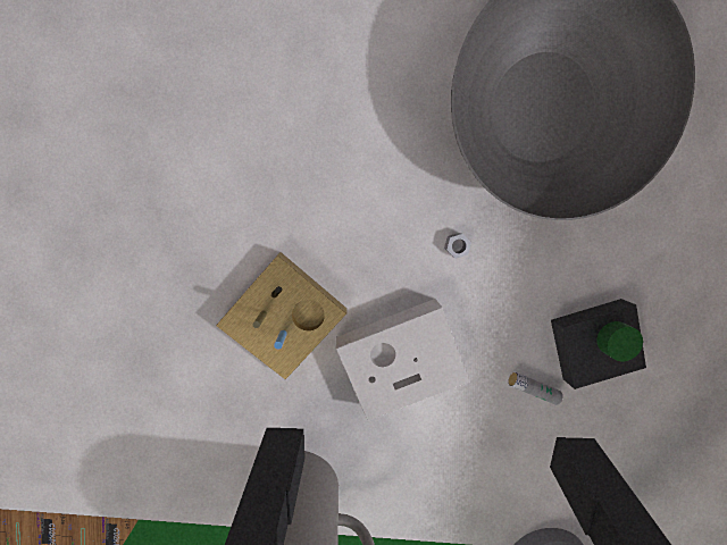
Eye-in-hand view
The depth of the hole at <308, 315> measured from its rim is 9 millimetres.
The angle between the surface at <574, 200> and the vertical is 41°.
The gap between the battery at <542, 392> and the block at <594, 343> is 10 millimetres.
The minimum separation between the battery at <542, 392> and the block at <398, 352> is 47 millimetres.
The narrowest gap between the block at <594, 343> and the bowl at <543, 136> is 101 millimetres.
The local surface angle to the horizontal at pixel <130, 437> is 0°.
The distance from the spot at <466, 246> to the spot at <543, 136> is 111 millimetres.
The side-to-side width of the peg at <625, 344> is 32 millimetres.
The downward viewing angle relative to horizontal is 78°.
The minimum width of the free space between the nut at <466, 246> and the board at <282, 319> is 102 millimetres.
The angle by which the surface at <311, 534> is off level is 90°.
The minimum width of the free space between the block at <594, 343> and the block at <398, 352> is 92 millimetres.
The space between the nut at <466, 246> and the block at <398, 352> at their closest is 41 millimetres.
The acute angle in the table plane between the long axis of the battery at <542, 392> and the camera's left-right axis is 24°.
